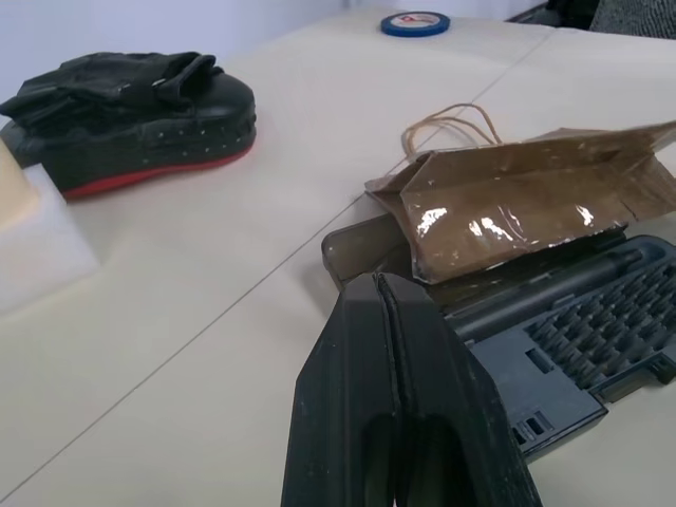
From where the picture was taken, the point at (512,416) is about 19.0 cm away.
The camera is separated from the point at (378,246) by 27.7 cm.
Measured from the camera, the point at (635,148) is 27.1 cm away.
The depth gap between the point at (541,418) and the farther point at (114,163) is 17.1 cm.
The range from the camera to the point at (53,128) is 34.5 cm.
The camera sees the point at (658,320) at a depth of 22.1 cm.
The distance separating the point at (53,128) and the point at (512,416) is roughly 40.0 cm.
